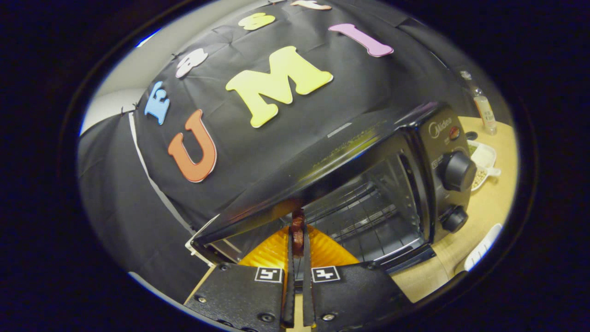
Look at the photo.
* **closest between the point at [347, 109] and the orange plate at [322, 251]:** The orange plate at [322, 251].
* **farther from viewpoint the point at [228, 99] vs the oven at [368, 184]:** The point at [228, 99].
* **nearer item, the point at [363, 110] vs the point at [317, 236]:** The point at [317, 236].
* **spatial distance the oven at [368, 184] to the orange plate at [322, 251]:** 28.1 cm.
